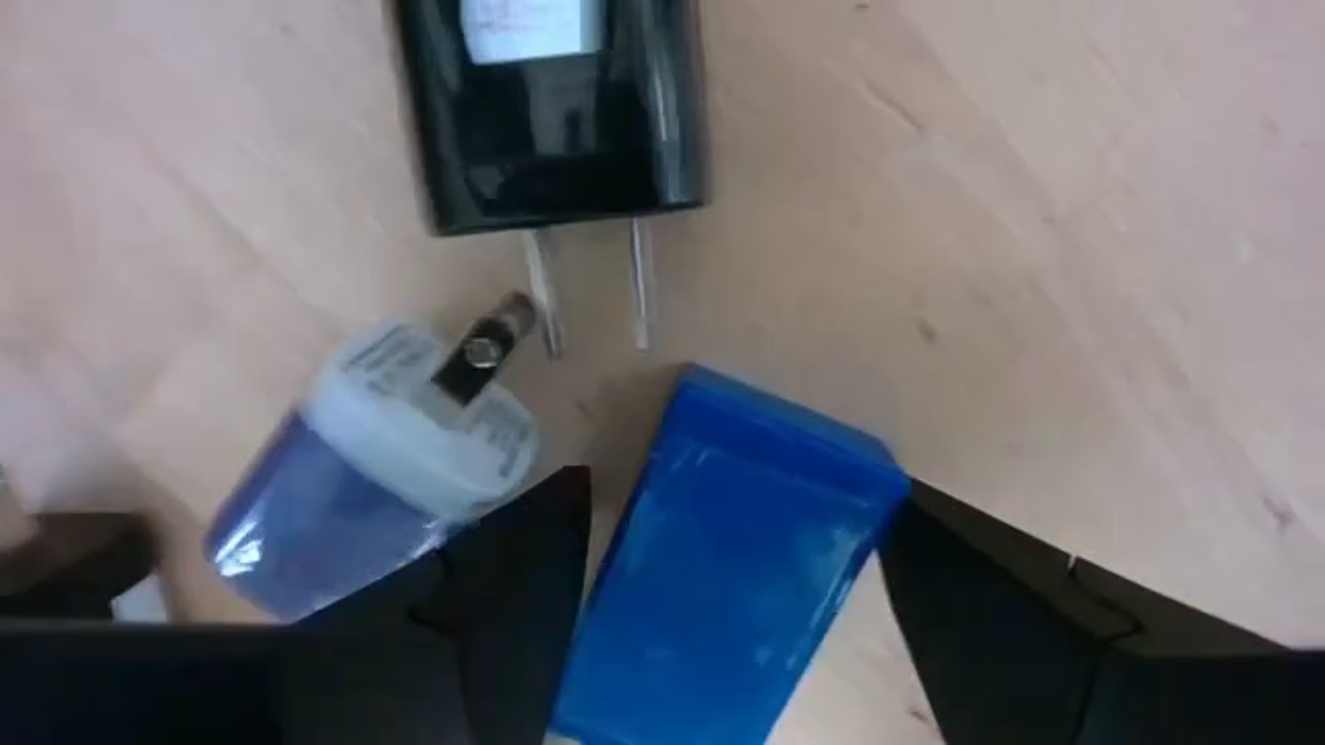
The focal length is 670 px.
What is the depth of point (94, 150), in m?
0.111
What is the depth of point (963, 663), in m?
0.079
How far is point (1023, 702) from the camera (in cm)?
6.8
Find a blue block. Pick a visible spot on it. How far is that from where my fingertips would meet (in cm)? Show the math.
Where the fingertips would meet: pixel (730, 496), depth ≈ 11.0 cm
Blue block: pixel (771, 493), depth ≈ 9.3 cm
Forward = object depth - fingertip depth = 9.3 - 11.0 = -1.7 cm
Right of the fingertips ≈ 0.4 cm
Down from the fingertips ≈ -0.3 cm
Distance = sqrt(forward^2 + right^2 + down^2) = sqrt((-1.7)^2 + 0.4^2 + (-0.3)^2) = 1.8 cm
